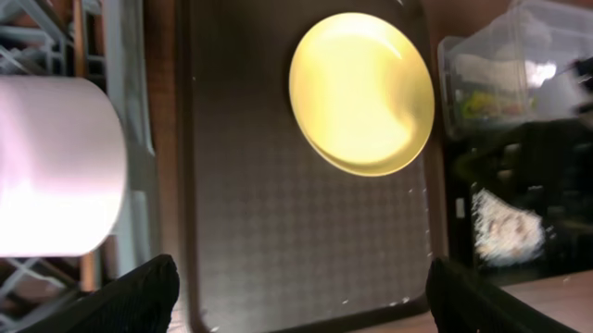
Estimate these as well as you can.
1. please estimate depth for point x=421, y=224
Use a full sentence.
The camera is separated from point x=421, y=224 by 0.37 m.
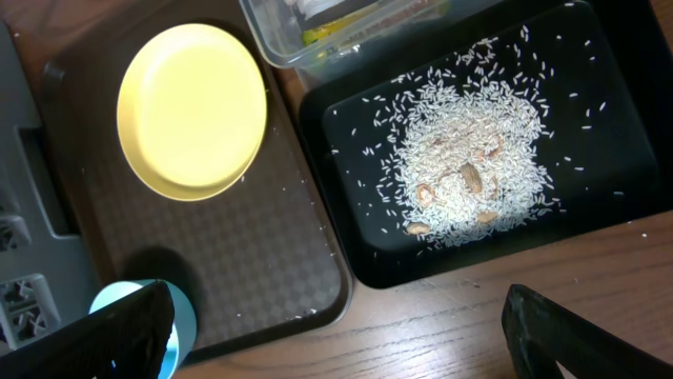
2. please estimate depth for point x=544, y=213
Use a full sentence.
The camera is separated from point x=544, y=213 by 0.29 m.
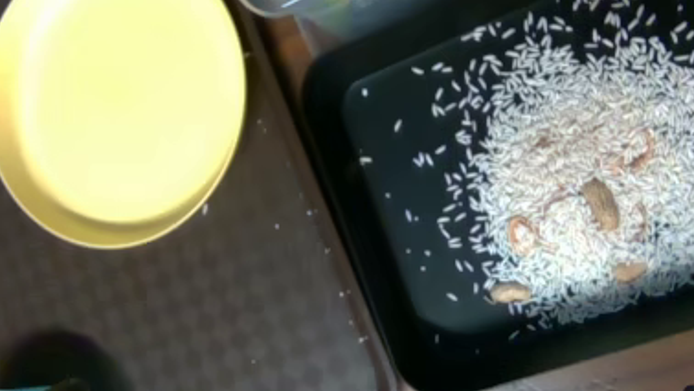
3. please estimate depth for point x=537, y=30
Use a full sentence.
The camera is separated from point x=537, y=30 by 0.31 m.
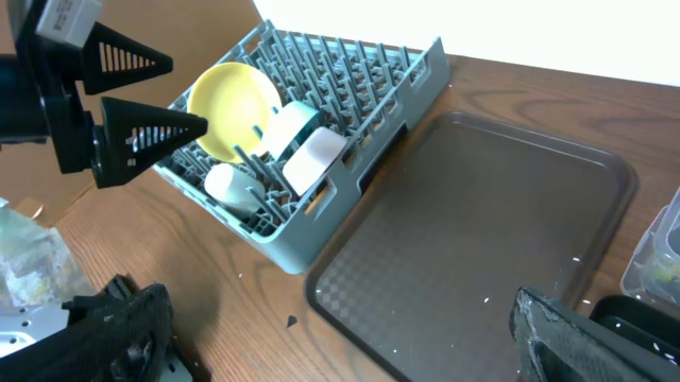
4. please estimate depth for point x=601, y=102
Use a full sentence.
The camera is separated from point x=601, y=102 by 0.52 m.
